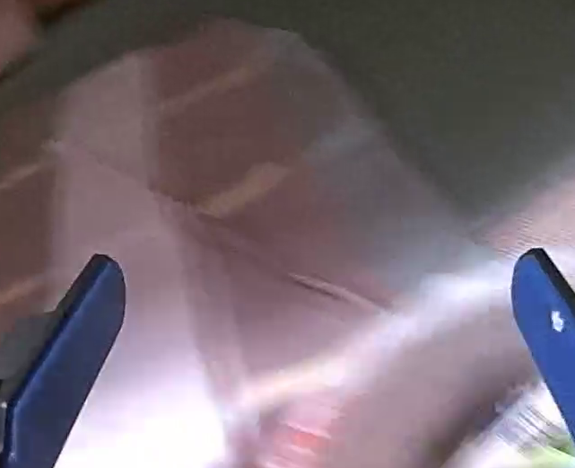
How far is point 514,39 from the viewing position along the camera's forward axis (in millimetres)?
522

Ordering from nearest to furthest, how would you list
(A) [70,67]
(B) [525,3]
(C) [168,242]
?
1. (C) [168,242]
2. (B) [525,3]
3. (A) [70,67]

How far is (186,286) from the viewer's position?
43.9 centimetres

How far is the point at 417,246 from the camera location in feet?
1.286

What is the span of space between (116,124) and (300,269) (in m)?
0.359

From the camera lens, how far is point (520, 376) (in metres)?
0.299

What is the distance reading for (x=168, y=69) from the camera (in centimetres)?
70.8

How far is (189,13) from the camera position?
83.3 cm

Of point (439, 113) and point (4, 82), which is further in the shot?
point (4, 82)

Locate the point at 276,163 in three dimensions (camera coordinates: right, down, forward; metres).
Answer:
(-0.010, -0.065, 0.505)

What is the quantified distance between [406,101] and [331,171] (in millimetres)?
108

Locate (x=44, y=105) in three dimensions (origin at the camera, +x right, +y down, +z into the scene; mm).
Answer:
(-372, -178, 768)

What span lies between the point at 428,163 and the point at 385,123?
7.2 cm

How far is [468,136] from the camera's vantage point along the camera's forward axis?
1.476 ft

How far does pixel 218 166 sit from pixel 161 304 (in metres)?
0.158

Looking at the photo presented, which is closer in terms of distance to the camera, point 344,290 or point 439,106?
point 344,290

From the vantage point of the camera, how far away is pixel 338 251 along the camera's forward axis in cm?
41.4
